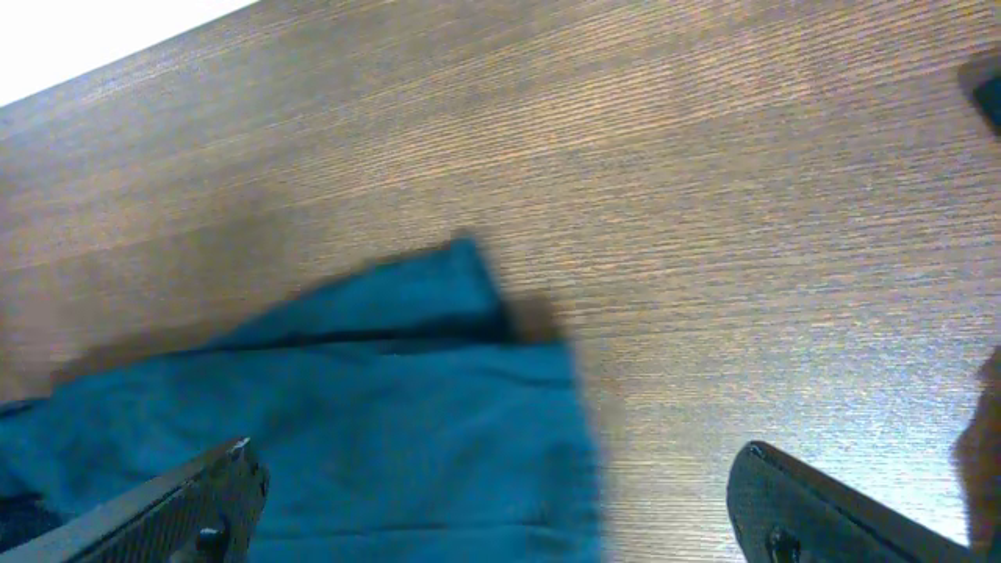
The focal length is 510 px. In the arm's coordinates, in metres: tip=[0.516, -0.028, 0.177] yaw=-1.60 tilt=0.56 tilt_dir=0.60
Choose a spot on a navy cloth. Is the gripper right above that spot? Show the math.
Navy cloth: at (409, 415)
Going straight down, the gripper lands at: (617, 351)
Offset right in the image ≈ -0.122 m
Offset up in the image ≈ -0.045 m
Image right, in the arm's axes = (cos(yaw), sin(yaw)) = (cos(-1.60), sin(-1.60)) = (-0.029, -1.000)
Image up, in the arm's axes = (-sin(yaw), cos(yaw)) = (1.000, -0.029)
Move = offset right × image right + offset up × image up = -0.122 × (-0.029, -1.000) + (-0.045) × (1.000, -0.029) = (-0.041, 0.123) m
Goal = tip + move = (0.516, -0.028) + (-0.041, 0.123) = (0.475, 0.095) m
Distance to move = √((-0.041)² + 0.123²) = 0.130 m
Lined up (within 0.02 m)? 0.130 ≥ 0.02, so no
